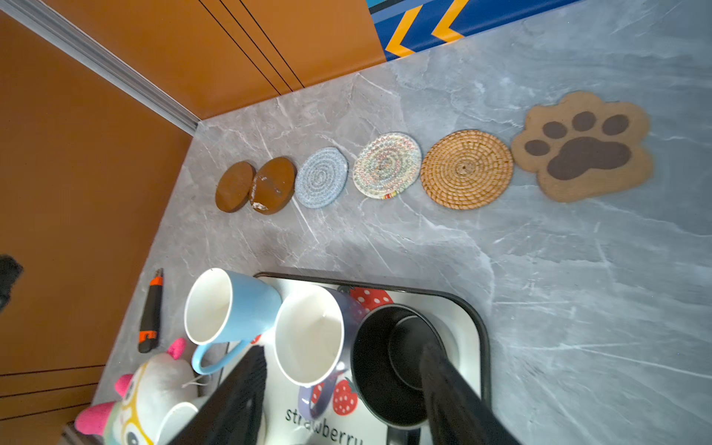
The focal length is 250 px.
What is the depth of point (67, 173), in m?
0.54
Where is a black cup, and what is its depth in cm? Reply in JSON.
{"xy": [394, 334], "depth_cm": 29.0}
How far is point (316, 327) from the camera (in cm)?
31.1
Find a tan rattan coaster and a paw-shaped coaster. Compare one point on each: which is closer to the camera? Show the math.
Tan rattan coaster: pixel (465, 172), depth: about 32.0 cm
Paw-shaped coaster: pixel (577, 144), depth: about 27.2 cm
Depths: 27.2 < 32.0
Closer: paw-shaped coaster
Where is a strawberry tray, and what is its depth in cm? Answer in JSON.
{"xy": [352, 427], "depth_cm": 28.4}
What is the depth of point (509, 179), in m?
0.29
